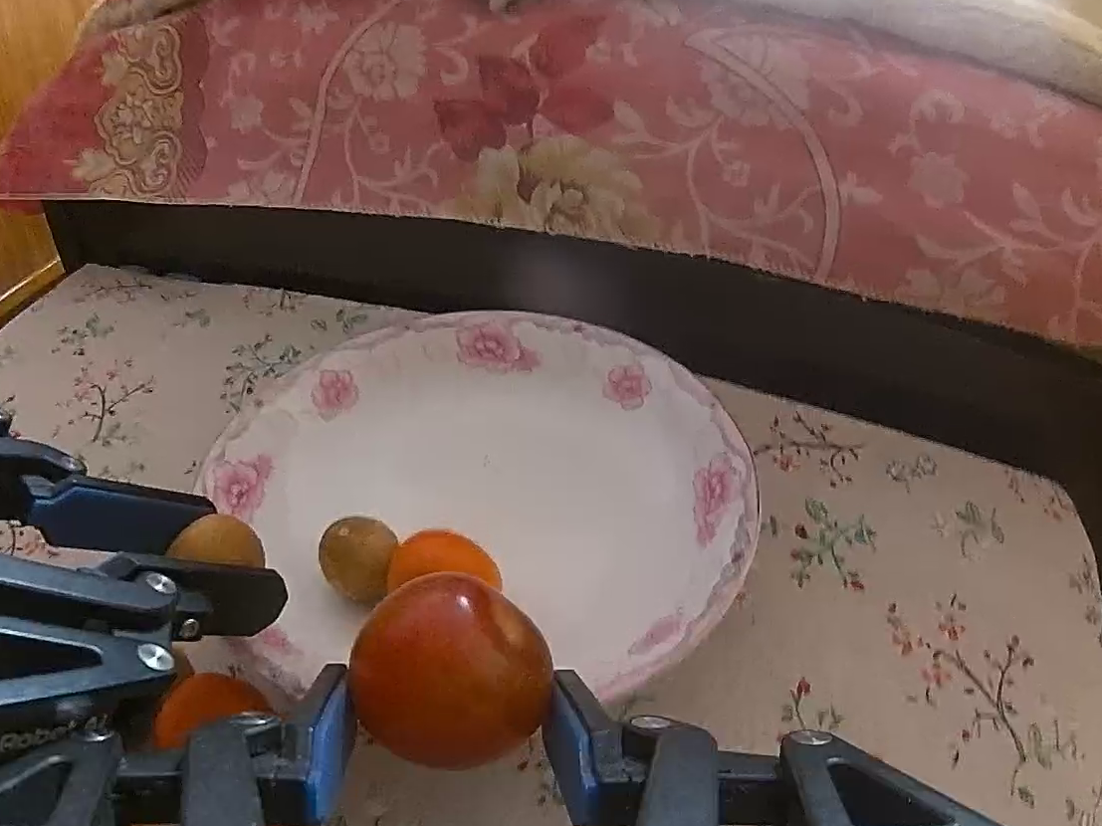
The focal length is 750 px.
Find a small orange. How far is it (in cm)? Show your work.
Location: (430, 551)
Edge pixels: (391, 560), (491, 558)
Span in the image = sqrt((491 - 391)^2 + (560 - 558)^2) = 100 px
True span: about 2.8 cm
Distance from the camera = focal length * true span / span in the image = 750 * 2.8 / 100 = 21.0 cm
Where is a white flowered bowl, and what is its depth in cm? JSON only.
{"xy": [563, 444], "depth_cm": 27.0}
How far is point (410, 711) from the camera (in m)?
0.12
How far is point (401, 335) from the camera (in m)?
0.29
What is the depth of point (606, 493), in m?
0.25
